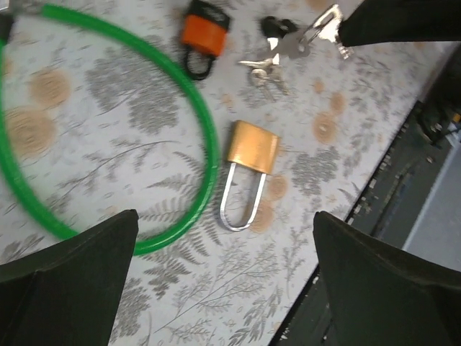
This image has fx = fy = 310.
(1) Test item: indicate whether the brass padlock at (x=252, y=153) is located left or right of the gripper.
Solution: right
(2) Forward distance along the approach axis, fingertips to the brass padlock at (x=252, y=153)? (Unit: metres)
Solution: 0.150 meters
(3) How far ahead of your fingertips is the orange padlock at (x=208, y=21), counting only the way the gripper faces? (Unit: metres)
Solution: 0.225 meters
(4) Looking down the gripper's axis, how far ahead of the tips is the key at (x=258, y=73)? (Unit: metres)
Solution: 0.233 meters
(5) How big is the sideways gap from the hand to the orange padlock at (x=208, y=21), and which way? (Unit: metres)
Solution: 0.019 meters to the left
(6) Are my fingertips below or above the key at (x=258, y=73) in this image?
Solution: below
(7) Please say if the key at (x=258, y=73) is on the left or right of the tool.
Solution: right
